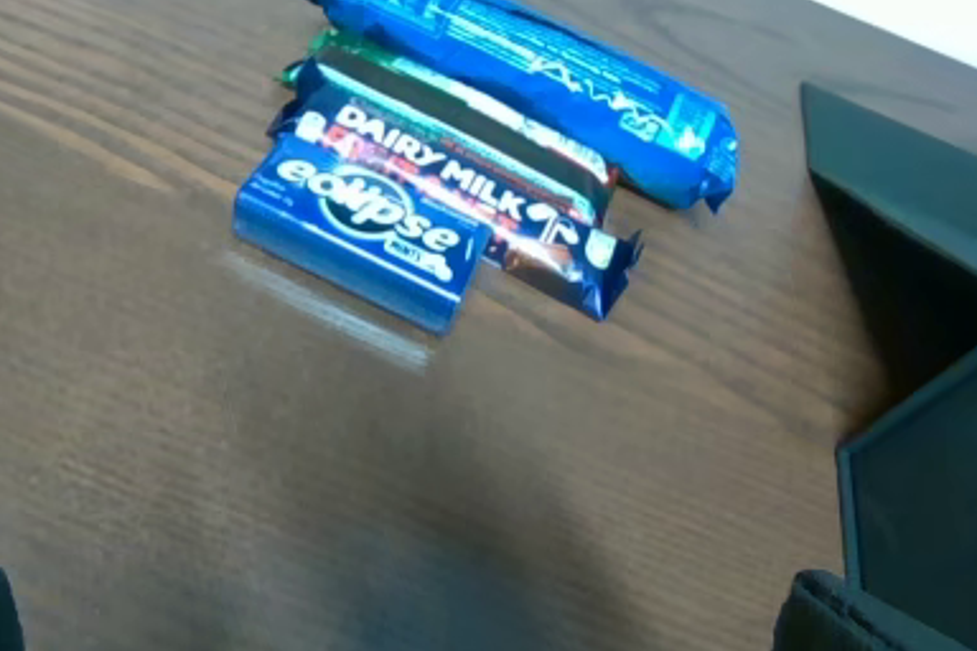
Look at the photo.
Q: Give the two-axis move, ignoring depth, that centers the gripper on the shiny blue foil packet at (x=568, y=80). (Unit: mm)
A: Correction is 68 millimetres to the right and 16 millimetres up.
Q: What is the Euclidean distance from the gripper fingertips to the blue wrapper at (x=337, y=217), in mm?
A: That's about 180 millimetres.
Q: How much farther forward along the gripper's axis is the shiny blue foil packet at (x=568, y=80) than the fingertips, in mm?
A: 253 millimetres or so.
